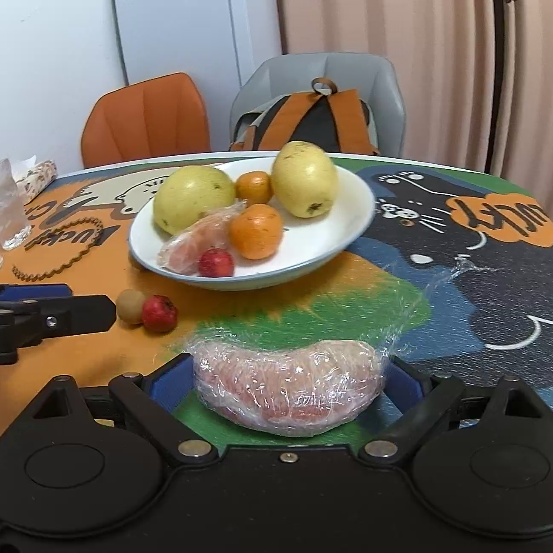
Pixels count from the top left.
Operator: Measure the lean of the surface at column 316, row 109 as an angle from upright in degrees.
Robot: approx. 56°
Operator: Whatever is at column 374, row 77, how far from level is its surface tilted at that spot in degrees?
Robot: approx. 55°
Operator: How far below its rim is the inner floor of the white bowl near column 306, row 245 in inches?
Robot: approx. 1.3 inches
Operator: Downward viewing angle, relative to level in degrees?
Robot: approx. 40°
